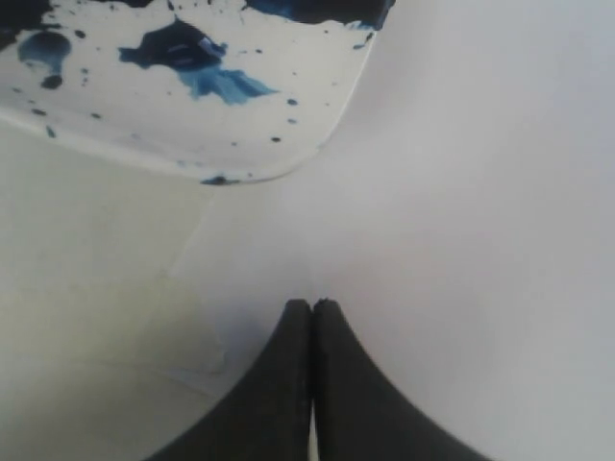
Question: Has the spot at pixel (134, 227) got more than 0.2 meters of space between it and the camera? True or false?
Answer: false

Question: Work out which of the spot at pixel (192, 217) and the spot at pixel (78, 355) is closer to the camera.
Answer: spot at pixel (78, 355)

Question: What's the 3D distance the spot at pixel (78, 355) to the spot at pixel (527, 187) in meters?
Answer: 0.175

Question: I'm trying to tell which is farther from the camera, the spot at pixel (469, 122) or the spot at pixel (67, 114).
Answer: spot at pixel (469, 122)

Question: In this picture, how far from the camera is the spot at pixel (527, 187) in meters?
Answer: 0.198

Question: Along the viewing direction, how far away is the spot at pixel (265, 437) in meters?
Answer: 0.064

